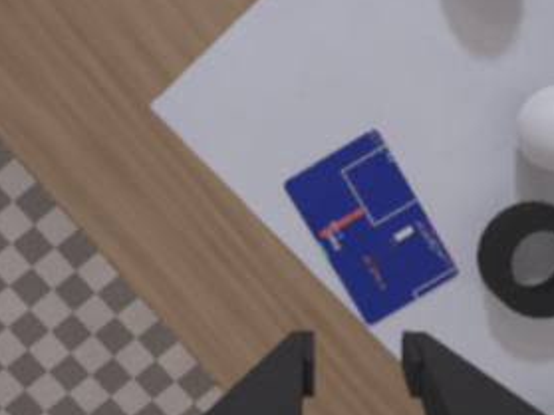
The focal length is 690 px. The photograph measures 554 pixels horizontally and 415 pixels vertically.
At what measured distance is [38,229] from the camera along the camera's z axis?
0.963 meters

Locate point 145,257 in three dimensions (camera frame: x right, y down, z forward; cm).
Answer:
(-6.5, 2.4, 34.4)

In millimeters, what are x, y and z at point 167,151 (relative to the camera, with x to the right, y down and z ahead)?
(-53, -27, 336)

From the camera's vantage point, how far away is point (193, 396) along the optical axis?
1.003m

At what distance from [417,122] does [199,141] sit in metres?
0.107

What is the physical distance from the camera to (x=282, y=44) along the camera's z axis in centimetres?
32.7

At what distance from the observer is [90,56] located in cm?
32.8

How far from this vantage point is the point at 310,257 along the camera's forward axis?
344mm

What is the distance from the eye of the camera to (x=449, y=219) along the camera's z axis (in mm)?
340

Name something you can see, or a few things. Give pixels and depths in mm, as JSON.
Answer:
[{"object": "card", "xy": [372, 227], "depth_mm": 340}]

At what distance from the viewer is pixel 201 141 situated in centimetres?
33.4

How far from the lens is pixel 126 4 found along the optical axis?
12.76 inches
